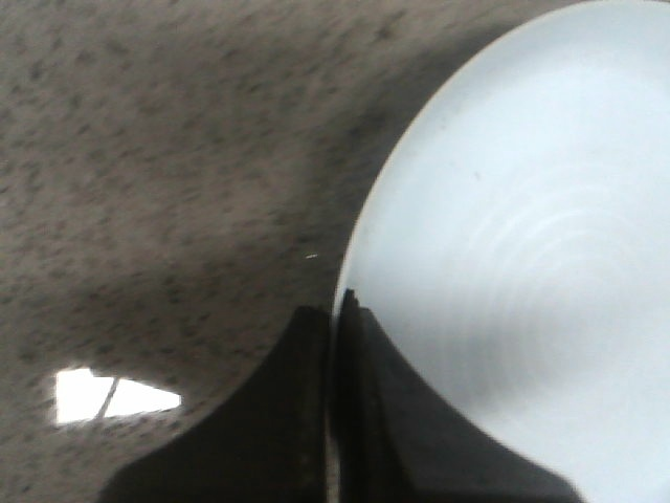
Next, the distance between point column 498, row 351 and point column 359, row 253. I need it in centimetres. 5.6 cm
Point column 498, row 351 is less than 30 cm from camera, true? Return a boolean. True
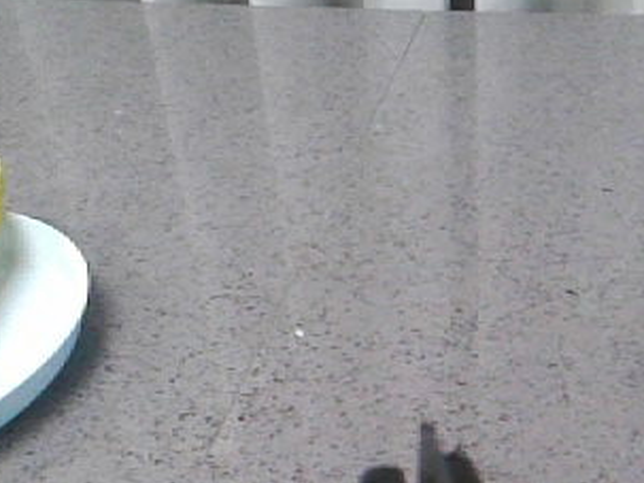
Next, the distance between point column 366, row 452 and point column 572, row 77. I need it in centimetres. 35.3 cm
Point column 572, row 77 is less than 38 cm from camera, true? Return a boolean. False
